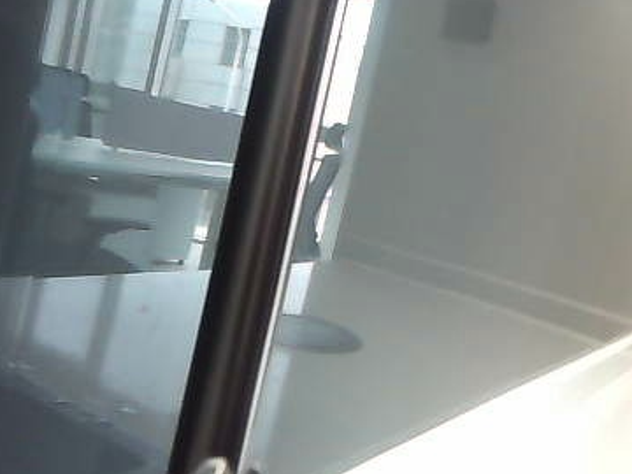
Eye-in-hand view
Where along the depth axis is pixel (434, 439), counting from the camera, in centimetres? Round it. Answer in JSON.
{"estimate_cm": 63}
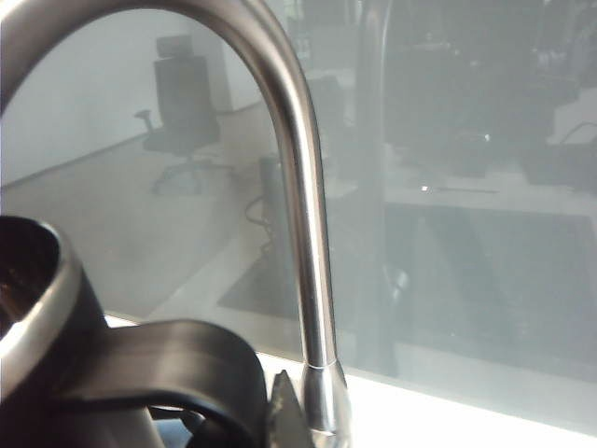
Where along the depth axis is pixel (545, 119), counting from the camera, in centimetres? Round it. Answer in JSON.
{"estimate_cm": 25}
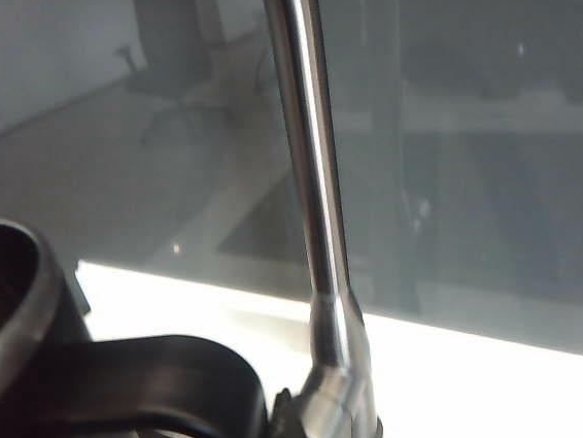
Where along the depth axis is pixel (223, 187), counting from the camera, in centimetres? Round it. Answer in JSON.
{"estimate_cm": 38}
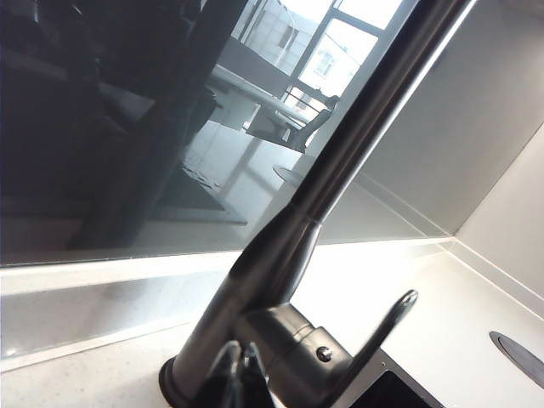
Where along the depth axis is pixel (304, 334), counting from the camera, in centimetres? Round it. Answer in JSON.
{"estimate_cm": 21}
